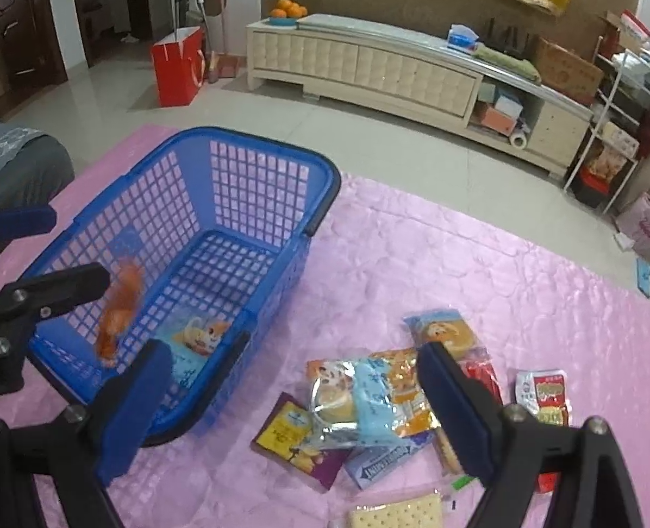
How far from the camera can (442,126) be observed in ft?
4.65

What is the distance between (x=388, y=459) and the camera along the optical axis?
0.23m

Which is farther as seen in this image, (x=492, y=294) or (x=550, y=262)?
(x=550, y=262)

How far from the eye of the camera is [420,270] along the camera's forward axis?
37.9 centimetres

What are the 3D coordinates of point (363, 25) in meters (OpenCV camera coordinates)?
(0.212, -1.129, 1.283)

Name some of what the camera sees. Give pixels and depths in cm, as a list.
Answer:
- pink tablecloth (482, 263): 39.6 cm

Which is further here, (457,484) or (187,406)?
(457,484)

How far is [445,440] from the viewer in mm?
249

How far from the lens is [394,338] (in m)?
0.32

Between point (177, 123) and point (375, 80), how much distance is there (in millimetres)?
952

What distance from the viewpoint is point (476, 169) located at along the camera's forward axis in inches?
51.85

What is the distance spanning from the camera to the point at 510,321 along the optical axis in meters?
0.35

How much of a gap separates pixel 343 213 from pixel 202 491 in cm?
35.0

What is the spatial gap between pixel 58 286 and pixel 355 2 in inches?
75.00

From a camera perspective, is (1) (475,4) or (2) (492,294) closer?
(2) (492,294)

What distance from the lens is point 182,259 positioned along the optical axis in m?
0.35

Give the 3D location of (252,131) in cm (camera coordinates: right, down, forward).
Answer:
(-30.5, -57.0, 132.9)

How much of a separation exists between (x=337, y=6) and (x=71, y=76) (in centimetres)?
227.4
